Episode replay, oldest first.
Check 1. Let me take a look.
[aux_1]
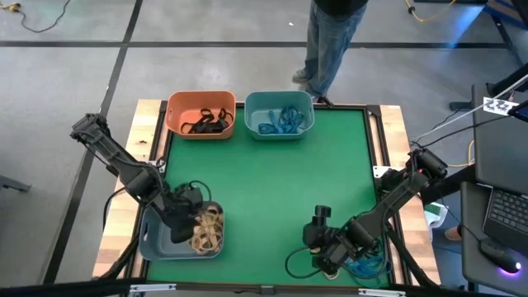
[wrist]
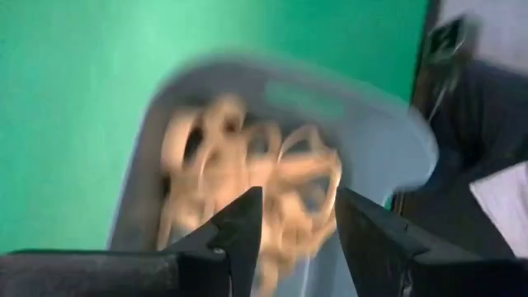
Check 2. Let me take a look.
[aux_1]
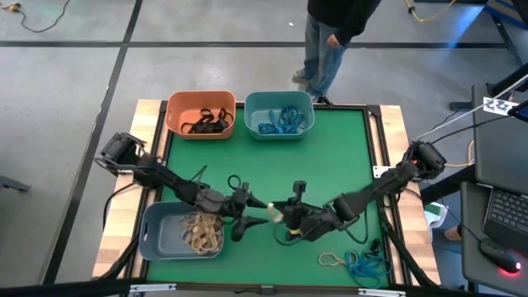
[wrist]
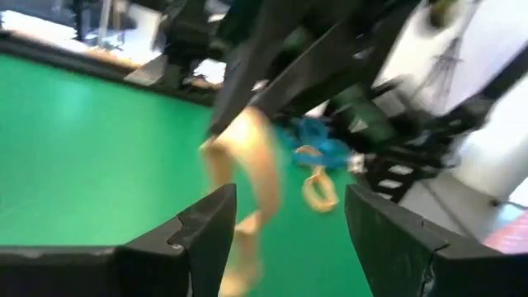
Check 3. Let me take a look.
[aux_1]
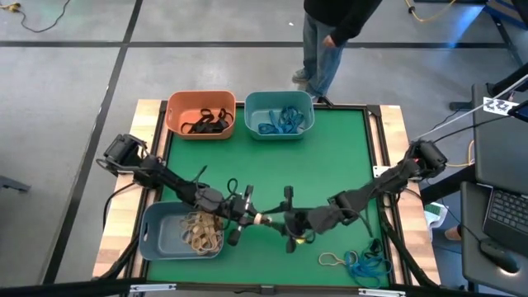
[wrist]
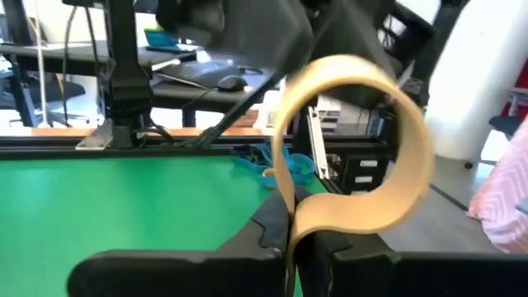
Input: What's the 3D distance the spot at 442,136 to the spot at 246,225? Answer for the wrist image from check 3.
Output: They're about 318.6 centimetres apart.
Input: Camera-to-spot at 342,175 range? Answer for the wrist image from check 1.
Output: That's 24.6 centimetres.
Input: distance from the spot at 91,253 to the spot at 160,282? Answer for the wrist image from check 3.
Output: My estimate is 33.6 centimetres.
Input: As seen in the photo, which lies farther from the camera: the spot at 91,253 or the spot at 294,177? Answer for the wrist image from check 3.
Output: I think the spot at 294,177.
